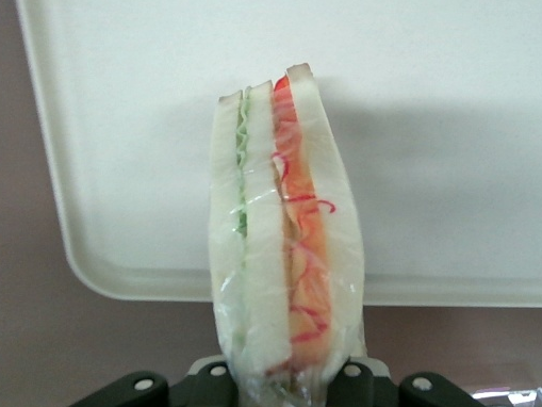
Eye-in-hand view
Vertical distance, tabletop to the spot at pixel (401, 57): 0.0 centimeters
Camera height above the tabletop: 24.6 centimeters
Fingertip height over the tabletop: 11.7 centimeters
